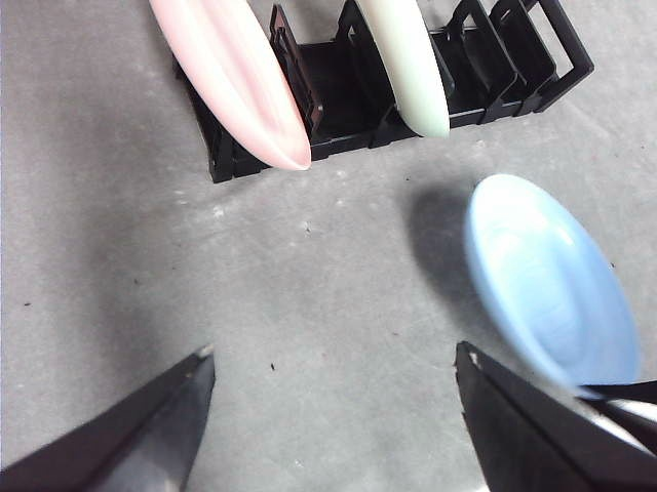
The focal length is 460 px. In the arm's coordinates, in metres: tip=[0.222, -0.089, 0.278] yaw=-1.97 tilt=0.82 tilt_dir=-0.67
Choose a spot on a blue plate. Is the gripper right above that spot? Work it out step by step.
Blue plate: pixel (548, 287)
Going straight down, the gripper lands at: (246, 422)
Error right in the image ~ 0.284 m
Error up in the image ~ 0.127 m
Image right, in the arm's axes = (cos(yaw), sin(yaw)) = (cos(-1.97), sin(-1.97)) = (-0.389, -0.921)
Image up, in the arm's axes = (-sin(yaw), cos(yaw)) = (0.921, -0.389)
Move = error right * image right + error up * image up = 0.284 * (-0.389, -0.921) + 0.127 * (0.921, -0.389) = (0.006, -0.311) m
Goal = tip + move = (0.222, -0.089) + (0.006, -0.311) = (0.228, -0.400) m
Length of the move = sqrt(0.006**2 + (-0.311)**2) = 0.311 m
Lined up (within 0.02 m)? 0.311 >= 0.02, so no
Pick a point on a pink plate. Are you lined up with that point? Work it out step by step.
Pink plate: pixel (244, 64)
Going straight down, the gripper lands at: (246, 422)
Error right in the image ~ -0.028 m
Error up in the image ~ 0.257 m
Image right, in the arm's axes = (cos(yaw), sin(yaw)) = (cos(-1.97), sin(-1.97)) = (-0.389, -0.921)
Image up, in the arm's axes = (-sin(yaw), cos(yaw)) = (0.921, -0.389)
Move = error right * image right + error up * image up = -0.028 * (-0.389, -0.921) + 0.257 * (0.921, -0.389) = (0.248, -0.074) m
Goal = tip + move = (0.222, -0.089) + (0.248, -0.074) = (0.470, -0.163) m
Length of the move = sqrt(0.248**2 + (-0.074)**2) = 0.259 m
Lined up (within 0.02 m)? 0.259 >= 0.02, so no
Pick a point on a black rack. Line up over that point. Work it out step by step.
Black rack: pixel (496, 64)
Going straight down, the gripper lands at: (246, 422)
Error right in the image ~ 0.222 m
Error up in the image ~ 0.343 m
Image right, in the arm's axes = (cos(yaw), sin(yaw)) = (cos(-1.97), sin(-1.97)) = (-0.389, -0.921)
Image up, in the arm's axes = (-sin(yaw), cos(yaw)) = (0.921, -0.389)
Move = error right * image right + error up * image up = 0.222 * (-0.389, -0.921) + 0.343 * (0.921, -0.389) = (0.230, -0.338) m
Goal = tip + move = (0.222, -0.089) + (0.230, -0.338) = (0.452, -0.427) m
Length of the move = sqrt(0.230**2 + (-0.338)**2) = 0.409 m
Lined up already (within 0.02 m)? 0.409 >= 0.02, so no
